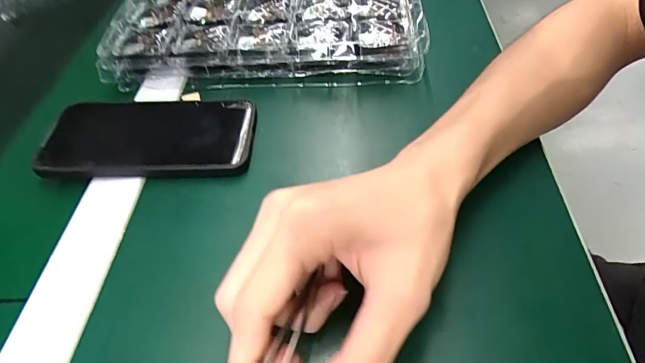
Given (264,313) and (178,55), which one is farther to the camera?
(178,55)

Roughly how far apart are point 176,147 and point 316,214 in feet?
0.580

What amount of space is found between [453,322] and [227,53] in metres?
0.277

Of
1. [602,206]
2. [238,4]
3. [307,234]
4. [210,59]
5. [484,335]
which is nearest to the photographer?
[307,234]

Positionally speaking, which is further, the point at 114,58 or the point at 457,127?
the point at 114,58

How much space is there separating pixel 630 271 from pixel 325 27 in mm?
411

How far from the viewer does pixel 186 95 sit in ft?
1.237

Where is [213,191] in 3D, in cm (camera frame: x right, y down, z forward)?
(-8.1, 0.7, 30.9)

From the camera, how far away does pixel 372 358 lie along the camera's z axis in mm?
177

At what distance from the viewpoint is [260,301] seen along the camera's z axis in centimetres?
18.2

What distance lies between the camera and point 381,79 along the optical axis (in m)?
0.368

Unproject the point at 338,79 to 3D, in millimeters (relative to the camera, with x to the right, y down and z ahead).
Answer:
(15, -91, 372)

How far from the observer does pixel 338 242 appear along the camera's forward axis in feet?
0.608

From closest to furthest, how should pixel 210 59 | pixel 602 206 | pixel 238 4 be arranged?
pixel 210 59 < pixel 238 4 < pixel 602 206

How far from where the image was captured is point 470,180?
23.3 cm

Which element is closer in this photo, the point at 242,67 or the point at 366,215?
the point at 366,215

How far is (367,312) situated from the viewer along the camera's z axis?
18.8 cm

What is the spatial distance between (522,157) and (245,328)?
212mm

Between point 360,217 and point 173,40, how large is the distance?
0.969 ft

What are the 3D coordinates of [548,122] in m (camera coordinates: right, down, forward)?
(0.162, -0.042, 0.299)

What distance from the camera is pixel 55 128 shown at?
32.9 cm

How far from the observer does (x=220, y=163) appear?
30.6cm

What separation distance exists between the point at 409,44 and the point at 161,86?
227mm
